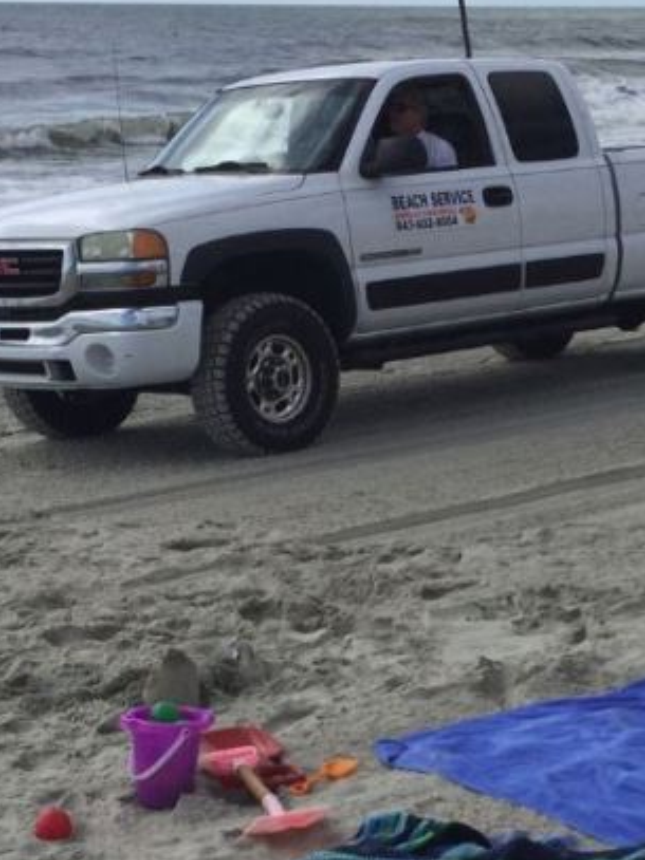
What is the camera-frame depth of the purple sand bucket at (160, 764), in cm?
479.7
